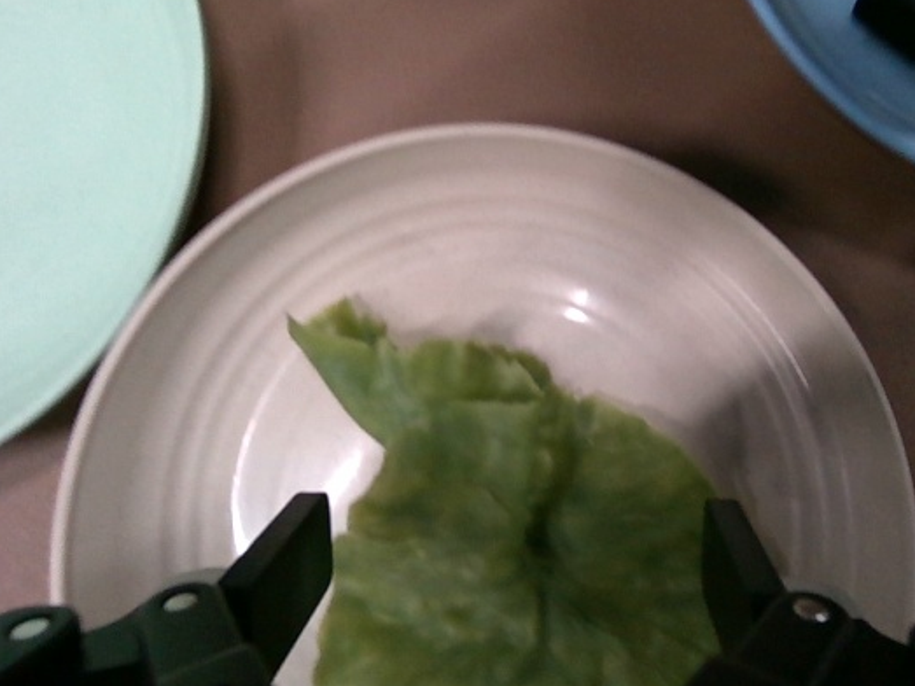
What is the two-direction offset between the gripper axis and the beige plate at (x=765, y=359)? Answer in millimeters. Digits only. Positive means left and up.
[-61, 42]
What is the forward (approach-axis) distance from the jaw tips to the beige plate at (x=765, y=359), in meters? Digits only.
0.006
